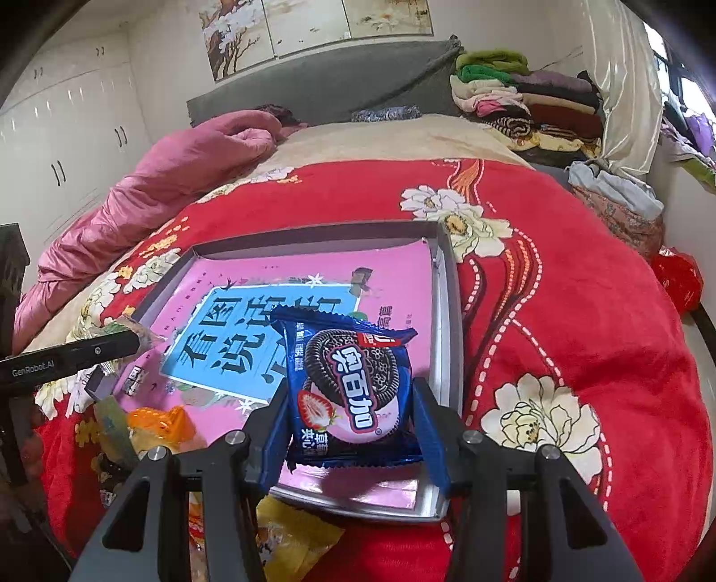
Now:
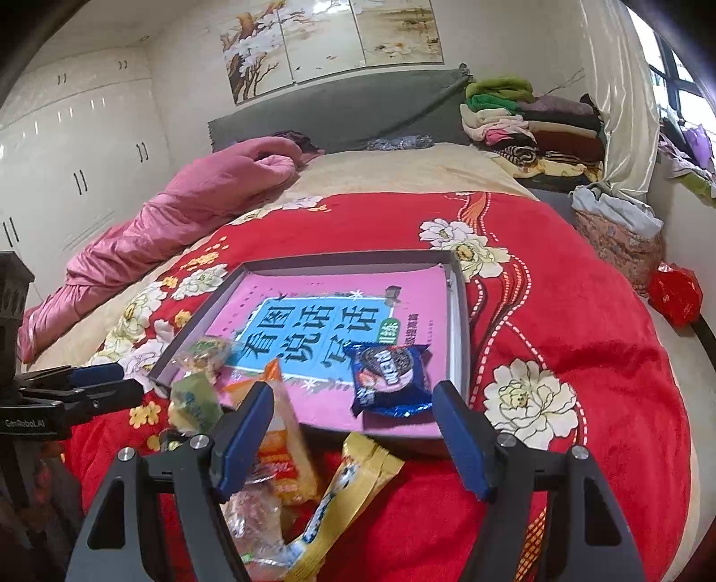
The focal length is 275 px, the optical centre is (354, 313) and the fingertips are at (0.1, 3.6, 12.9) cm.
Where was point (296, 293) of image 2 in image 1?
[246, 279]
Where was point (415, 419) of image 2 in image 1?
[389, 476]
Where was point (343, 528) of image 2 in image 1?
out of view
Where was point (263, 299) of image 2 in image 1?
[210, 288]
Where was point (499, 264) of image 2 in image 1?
[500, 240]
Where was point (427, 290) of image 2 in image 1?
[406, 273]
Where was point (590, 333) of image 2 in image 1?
[615, 336]
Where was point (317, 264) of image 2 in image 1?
[274, 243]
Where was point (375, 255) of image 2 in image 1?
[344, 229]
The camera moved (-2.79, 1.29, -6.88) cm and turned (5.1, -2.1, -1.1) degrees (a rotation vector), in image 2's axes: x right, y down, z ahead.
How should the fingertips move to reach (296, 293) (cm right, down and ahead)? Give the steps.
Match in image 1: (246, 279)
Lens distortion: too large to triangulate
Depth: about 34.4 cm
Right of the camera: about -7.5 cm
Down from the camera: about -2.6 cm
Offset = (right, down, depth) - fingertips = (-7.5, -2.6, 34.4) - (0.1, 3.6, 12.9) = (-7.6, -6.2, 21.5) cm
Between the fingers? no
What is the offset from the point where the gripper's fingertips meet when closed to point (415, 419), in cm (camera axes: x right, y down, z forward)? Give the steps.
Match in image 1: (389, 476)
Lens distortion: large, but it has little effect on this depth
Without the rotation = (389, 476) rotated by (-5.1, 2.1, 1.1) degrees = (398, 513)
Disparity in y = 513 - 419 = 94 px
Pixels from centre = 513 - 313 = 200 px
Depth = (focal length * move down - pixels from centre * move ahead) / disparity = (275 * 1.29 - 200 * (-6.88)) / 94 = (354.75 - (-1376)) / 94 = 1730.75 / 94 = 18.4 cm
Right of the camera: about 4.4 cm
Down from the camera: about 7.6 cm
Offset = (right, down, depth) - fingertips = (4.4, 7.6, 18.4) - (0.1, 3.6, 12.9) = (4.3, 4.0, 5.5) cm
Between the fingers? no
